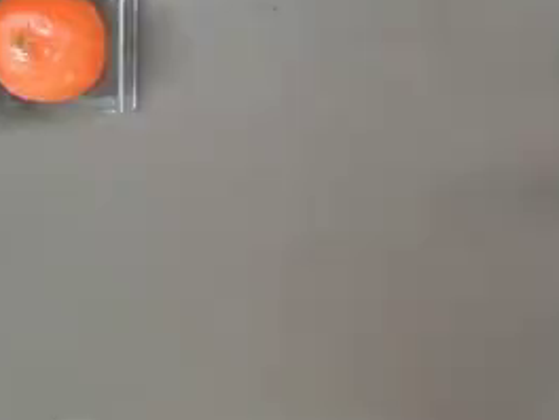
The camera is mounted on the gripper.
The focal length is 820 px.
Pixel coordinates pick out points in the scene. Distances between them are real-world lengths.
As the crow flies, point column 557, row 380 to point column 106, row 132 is 15.0 inches.
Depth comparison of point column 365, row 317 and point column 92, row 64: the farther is point column 365, row 317.
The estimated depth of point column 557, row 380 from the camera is 24.0 inches.
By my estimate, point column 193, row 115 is 23.3 inches from the camera.
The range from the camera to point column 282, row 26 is 22.4 inches.
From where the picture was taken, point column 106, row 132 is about 23.8 inches away.
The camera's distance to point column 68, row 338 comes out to 25.5 inches.
